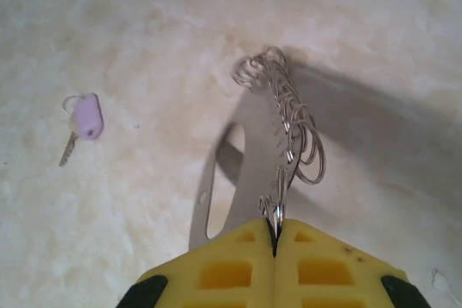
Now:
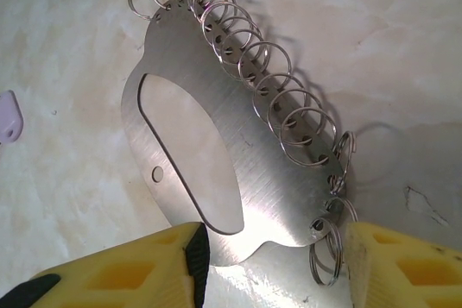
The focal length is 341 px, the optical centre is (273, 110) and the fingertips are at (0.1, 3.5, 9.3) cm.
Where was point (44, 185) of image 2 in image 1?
[117, 186]
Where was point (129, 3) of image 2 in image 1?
[225, 56]
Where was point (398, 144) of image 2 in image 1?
[433, 235]
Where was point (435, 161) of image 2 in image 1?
[459, 256]
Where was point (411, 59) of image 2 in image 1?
[454, 175]
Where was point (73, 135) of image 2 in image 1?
[153, 151]
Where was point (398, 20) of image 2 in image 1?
[450, 143]
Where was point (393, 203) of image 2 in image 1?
[422, 278]
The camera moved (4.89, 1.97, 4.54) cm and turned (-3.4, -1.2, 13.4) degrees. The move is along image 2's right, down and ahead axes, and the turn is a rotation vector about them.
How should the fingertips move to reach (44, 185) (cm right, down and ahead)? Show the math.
Same point in image 1: (117, 186)
Lens distortion: small
Corrected for the turn = (117, 186) rotated by (3.4, 1.2, -13.4) degrees = (147, 197)
Disparity in x = 147 - 44 = 103 px
Pixels from centre = 147 - 273 = -126 px
Depth = (focal length · move right - pixels from centre · move ahead) / disparity = (341 · 4.89 - (-126) · 4.54) / 103 = (1667.49 - (-572.04)) / 103 = 2239.53 / 103 = 21.7 cm
Right of the camera ≈ -14.8 cm
Down from the camera ≈ 4.8 cm
From the fingertips = (right, down, depth) - fingertips = (-14.8, 4.8, 21.7) - (0.1, 3.5, 9.3) = (-14.9, 1.3, 12.4) cm
Is that point where the fingertips would close? no
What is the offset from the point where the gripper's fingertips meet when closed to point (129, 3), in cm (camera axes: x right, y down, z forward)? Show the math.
Same point in image 1: (225, 56)
Lens distortion: small
Corrected for the turn = (225, 56) rotated by (3.4, 1.2, -13.4) degrees = (218, 47)
Disparity in x = 218 - 129 = 89 px
Pixels from centre = 218 - 273 = -55 px
Depth = (focal length · move right - pixels from centre · move ahead) / disparity = (341 · 4.89 - (-55) · 4.54) / 89 = (1667.49 - (-249.7)) / 89 = 1917.19 / 89 = 21.5 cm
Right of the camera ≈ -9.3 cm
Down from the camera ≈ -6.9 cm
From the fingertips = (right, down, depth) - fingertips = (-9.3, -6.9, 21.5) - (0.1, 3.5, 9.3) = (-9.4, -10.4, 12.2) cm
Is that point where the fingertips would close? no
